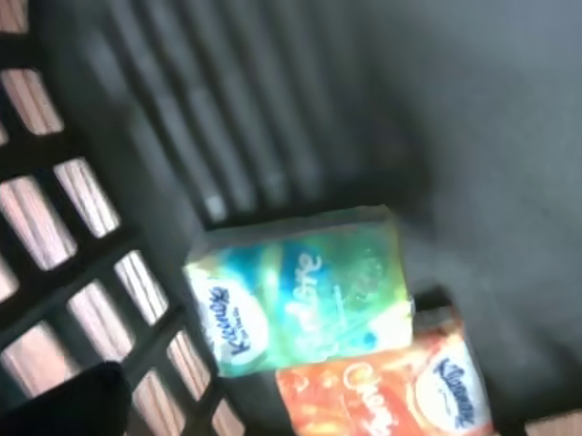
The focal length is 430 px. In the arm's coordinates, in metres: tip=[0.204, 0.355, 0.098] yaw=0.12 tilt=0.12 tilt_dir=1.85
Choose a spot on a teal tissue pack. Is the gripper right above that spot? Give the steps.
Teal tissue pack: pixel (298, 304)
Going straight down, the gripper lands at: (338, 287)
Error right in the image ≈ -0.013 m
Error up in the image ≈ -0.007 m
Image right, in the arm's axes = (cos(yaw), sin(yaw)) = (cos(0.12), sin(0.12)) = (0.993, 0.120)
Image up, in the arm's axes = (-sin(yaw), cos(yaw)) = (-0.120, 0.993)
Move = error right × image right + error up × image up = -0.013 × (0.993, 0.120) + (-0.007) × (-0.120, 0.993) = (-0.012, -0.009) m
New position = tip + move = (0.204, 0.355) + (-0.012, -0.009) = (0.192, 0.346) m
Distance to move = √((-0.012)² + (-0.009)²) = 0.015 m
Lined up (within 0.02 m)? 0.015 < 0.02, so yes
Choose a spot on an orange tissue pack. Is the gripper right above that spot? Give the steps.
Orange tissue pack: pixel (382, 399)
Going straight down, the gripper lands at: (338, 287)
Error right in the image ≈ 0.017 m
Error up in the image ≈ -0.045 m
Image right, in the arm's axes = (cos(yaw), sin(yaw)) = (cos(0.12), sin(0.12)) = (0.993, 0.120)
Image up, in the arm's axes = (-sin(yaw), cos(yaw)) = (-0.120, 0.993)
Move = error right × image right + error up × image up = 0.017 × (0.993, 0.120) + (-0.045) × (-0.120, 0.993) = (0.022, -0.043) m
New position = tip + move = (0.204, 0.355) + (0.022, -0.043) = (0.226, 0.312) m
Distance to move = √(0.022² + (-0.043)²) = 0.048 m
Lined up (within 0.02 m)? 0.048 ≥ 0.02, so no
